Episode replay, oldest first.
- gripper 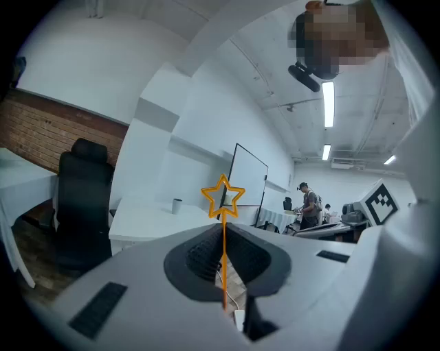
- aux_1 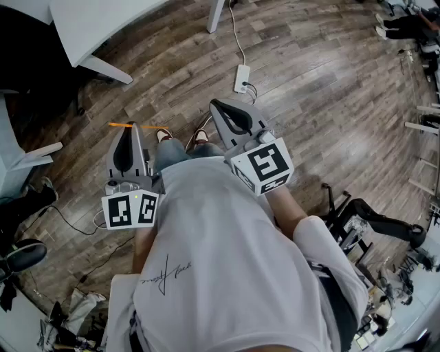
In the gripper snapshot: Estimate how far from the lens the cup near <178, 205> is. 0.78 m
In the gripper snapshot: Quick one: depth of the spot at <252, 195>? 1.81 m
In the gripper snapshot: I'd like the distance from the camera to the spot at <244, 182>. 1.59 m
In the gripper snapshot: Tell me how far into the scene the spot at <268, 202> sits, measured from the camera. 2.94 m
